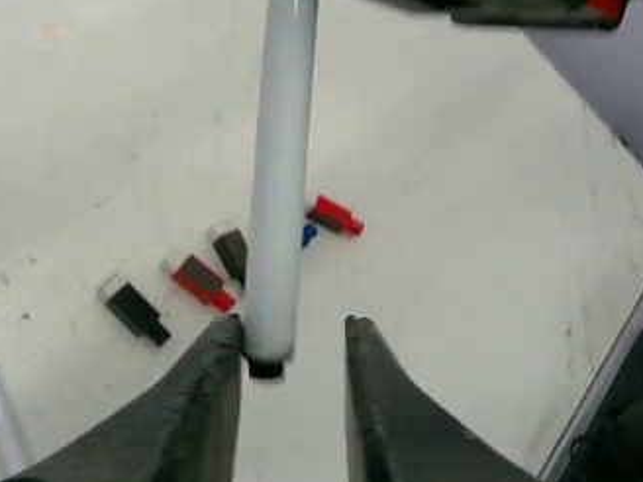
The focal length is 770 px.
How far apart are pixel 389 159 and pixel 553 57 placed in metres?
0.281

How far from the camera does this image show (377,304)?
44.3 cm

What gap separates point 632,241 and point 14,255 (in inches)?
17.37

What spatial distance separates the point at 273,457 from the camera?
0.377 metres

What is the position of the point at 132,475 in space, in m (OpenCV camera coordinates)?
(-0.018, 0.023, 0.077)

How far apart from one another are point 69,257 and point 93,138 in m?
0.070

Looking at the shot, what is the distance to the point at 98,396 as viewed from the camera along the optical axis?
1.152 ft

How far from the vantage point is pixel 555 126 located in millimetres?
597

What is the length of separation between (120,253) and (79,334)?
1.82 inches

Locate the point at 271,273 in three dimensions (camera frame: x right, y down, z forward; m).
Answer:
(-0.008, 0.005, 0.132)

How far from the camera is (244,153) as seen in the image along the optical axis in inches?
17.48

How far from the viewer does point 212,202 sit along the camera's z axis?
42.0cm

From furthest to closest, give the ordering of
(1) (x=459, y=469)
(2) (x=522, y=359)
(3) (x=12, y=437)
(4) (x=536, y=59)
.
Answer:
1. (4) (x=536, y=59)
2. (2) (x=522, y=359)
3. (3) (x=12, y=437)
4. (1) (x=459, y=469)

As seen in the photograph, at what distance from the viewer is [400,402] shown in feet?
0.323

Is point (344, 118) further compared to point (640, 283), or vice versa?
point (640, 283)

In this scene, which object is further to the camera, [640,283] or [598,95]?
[598,95]

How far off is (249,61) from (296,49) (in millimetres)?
361

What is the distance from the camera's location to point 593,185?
0.588 m

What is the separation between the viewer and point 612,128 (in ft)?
2.260

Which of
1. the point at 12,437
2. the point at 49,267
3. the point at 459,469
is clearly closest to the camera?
the point at 459,469

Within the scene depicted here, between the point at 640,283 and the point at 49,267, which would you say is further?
the point at 640,283

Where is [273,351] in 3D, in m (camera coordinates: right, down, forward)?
(-0.008, 0.019, 0.132)

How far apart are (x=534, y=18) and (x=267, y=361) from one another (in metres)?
0.080
